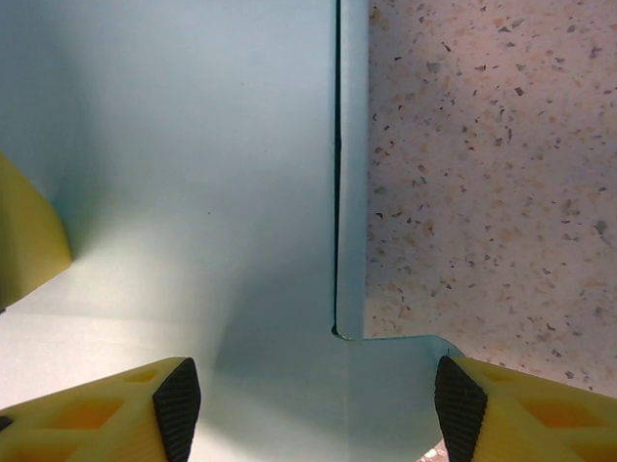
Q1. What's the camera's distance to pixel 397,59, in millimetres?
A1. 126 millimetres

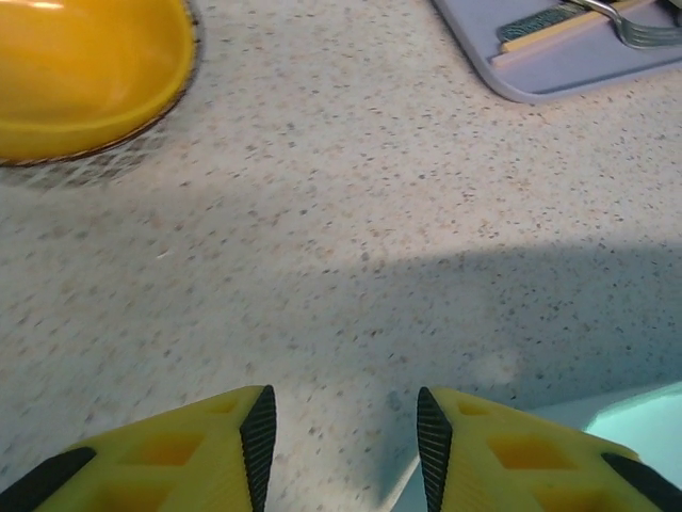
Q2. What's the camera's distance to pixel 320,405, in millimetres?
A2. 184 millimetres

